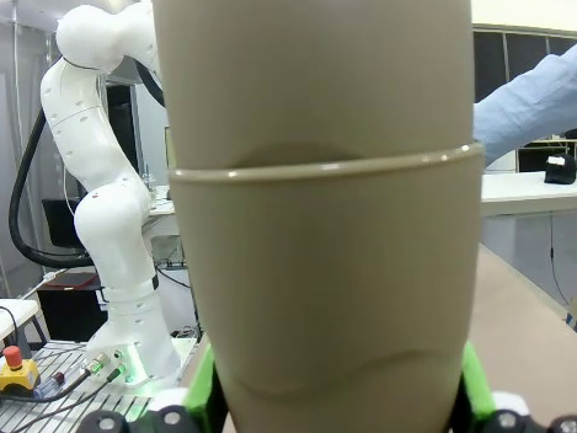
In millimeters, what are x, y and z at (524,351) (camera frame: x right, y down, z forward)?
(334, 192, 542)

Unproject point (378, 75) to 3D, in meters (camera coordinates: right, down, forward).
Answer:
(0.016, -0.026, 0.076)

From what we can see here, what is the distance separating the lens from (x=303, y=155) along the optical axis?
0.081m

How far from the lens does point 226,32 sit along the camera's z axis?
7.7cm

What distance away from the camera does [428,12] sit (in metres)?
0.077

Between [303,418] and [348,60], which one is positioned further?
[303,418]

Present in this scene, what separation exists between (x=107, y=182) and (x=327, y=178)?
29.93 inches

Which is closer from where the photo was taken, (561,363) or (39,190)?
(561,363)

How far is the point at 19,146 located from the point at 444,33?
4428mm

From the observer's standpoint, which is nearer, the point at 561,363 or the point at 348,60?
the point at 348,60

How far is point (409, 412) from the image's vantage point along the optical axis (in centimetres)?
10.0

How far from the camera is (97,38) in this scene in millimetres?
683

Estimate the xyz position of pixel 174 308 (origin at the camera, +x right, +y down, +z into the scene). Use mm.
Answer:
(-630, 502, 2330)

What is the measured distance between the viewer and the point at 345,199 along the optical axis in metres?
0.080

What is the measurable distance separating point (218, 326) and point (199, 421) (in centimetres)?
3.2

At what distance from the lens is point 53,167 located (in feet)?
13.797

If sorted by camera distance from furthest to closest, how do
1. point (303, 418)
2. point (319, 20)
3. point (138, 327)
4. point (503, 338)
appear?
point (138, 327) → point (503, 338) → point (303, 418) → point (319, 20)

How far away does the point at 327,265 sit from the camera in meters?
0.084

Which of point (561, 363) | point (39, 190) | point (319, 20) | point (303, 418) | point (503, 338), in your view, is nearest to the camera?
point (319, 20)

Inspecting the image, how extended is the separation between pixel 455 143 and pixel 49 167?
4.806 m

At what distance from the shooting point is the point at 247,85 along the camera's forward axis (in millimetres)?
79

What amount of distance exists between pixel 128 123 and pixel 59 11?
7.052 feet

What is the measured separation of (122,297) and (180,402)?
28.83 inches
